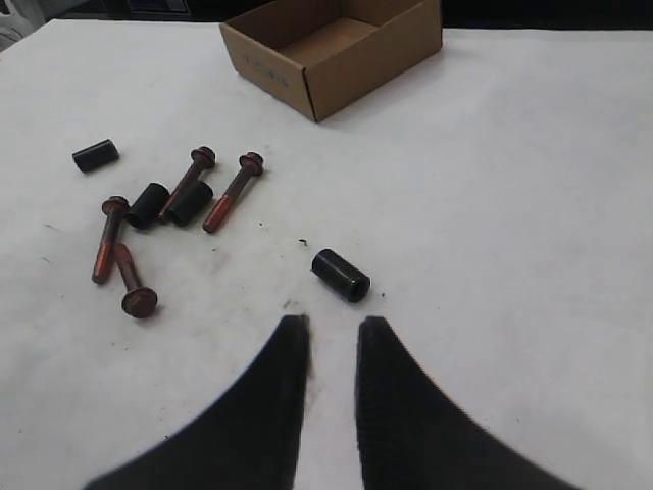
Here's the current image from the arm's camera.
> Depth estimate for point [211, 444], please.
About 7.0 cm.
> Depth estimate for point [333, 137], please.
About 40.6 cm.
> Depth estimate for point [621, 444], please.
About 20.7 cm.
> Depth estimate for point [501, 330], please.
About 25.4 cm.
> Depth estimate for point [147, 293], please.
About 30.4 cm.
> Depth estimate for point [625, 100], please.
About 36.4 cm.
